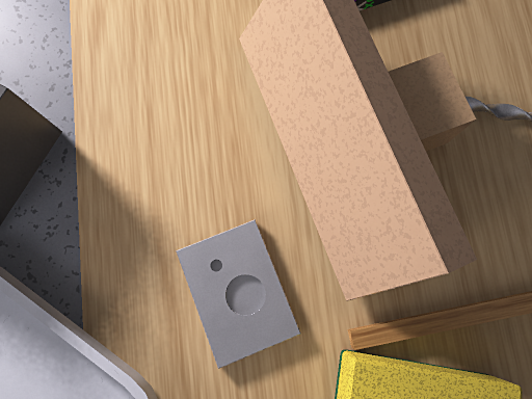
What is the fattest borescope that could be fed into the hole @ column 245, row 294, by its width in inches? approx. 1 inch
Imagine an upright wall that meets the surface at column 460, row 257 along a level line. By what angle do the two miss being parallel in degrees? approx. 62 degrees
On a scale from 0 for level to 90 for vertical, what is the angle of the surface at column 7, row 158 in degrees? approx. 90 degrees
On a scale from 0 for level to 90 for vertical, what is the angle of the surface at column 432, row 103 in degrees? approx. 0 degrees
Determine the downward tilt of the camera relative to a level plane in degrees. approx. 78 degrees
